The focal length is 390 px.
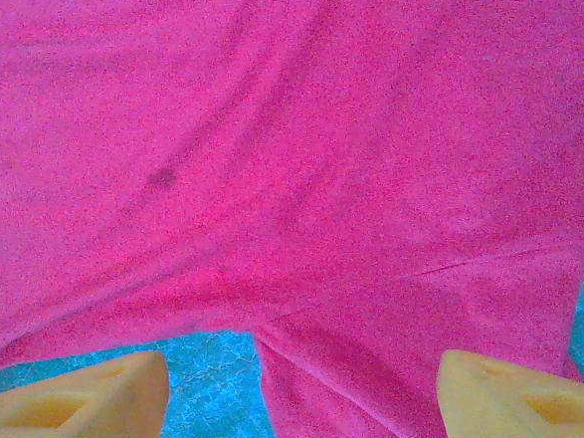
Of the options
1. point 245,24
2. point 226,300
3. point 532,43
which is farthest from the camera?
point 226,300

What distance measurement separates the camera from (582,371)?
171mm

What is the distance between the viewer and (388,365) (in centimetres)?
20.2

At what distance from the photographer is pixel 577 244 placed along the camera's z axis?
0.543 ft

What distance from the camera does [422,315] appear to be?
0.20 meters

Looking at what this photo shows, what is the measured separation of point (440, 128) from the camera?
182 mm

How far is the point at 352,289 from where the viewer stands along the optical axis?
208 millimetres

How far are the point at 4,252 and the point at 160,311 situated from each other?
0.17 m

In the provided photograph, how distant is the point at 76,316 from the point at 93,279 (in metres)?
0.04

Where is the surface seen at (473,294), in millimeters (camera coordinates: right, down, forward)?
(88, 36, 185)

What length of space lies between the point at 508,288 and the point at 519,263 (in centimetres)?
1.3

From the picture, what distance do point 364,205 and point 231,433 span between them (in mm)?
178

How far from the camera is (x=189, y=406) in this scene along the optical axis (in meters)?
0.27

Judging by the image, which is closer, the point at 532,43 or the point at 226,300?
the point at 532,43

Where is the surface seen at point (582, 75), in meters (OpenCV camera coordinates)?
(0.120, -0.060, 0.157)

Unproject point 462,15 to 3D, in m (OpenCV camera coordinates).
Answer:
(0.076, -0.091, 0.172)

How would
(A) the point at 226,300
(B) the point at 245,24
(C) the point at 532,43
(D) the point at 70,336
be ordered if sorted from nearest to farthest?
(C) the point at 532,43, (B) the point at 245,24, (A) the point at 226,300, (D) the point at 70,336

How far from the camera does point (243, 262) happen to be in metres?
0.23

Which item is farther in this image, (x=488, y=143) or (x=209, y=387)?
(x=209, y=387)

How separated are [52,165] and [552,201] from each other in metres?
0.32

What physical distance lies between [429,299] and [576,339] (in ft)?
0.21

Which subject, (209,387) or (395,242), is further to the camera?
(209,387)

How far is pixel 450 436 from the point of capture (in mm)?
86
